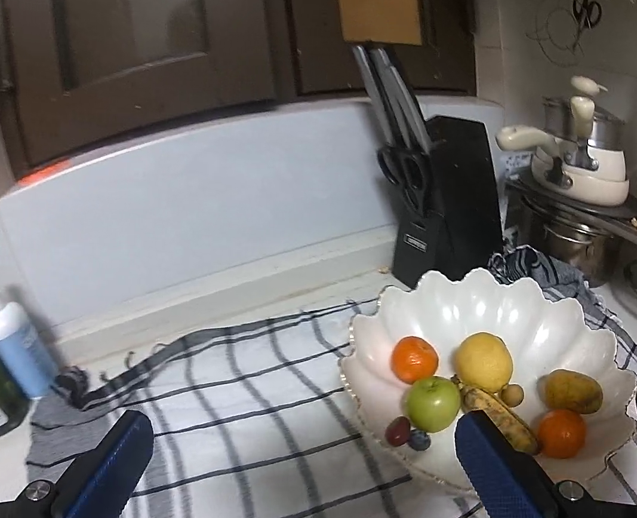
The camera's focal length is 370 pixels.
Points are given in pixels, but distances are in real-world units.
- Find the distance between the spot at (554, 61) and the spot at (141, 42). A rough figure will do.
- Close to 65 centimetres.
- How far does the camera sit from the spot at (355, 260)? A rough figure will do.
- About 54 centimetres.
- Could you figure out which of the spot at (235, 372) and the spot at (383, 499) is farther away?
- the spot at (235, 372)
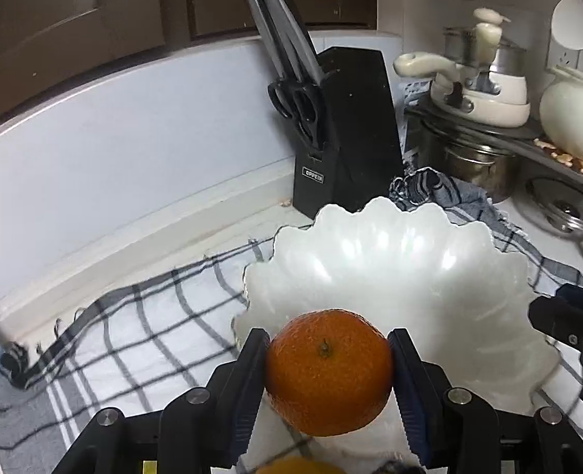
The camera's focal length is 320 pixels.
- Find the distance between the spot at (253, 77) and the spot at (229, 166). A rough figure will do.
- Close to 13 centimetres.
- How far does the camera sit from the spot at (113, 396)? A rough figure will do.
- About 26 centimetres.
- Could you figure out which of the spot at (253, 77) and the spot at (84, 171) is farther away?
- the spot at (253, 77)
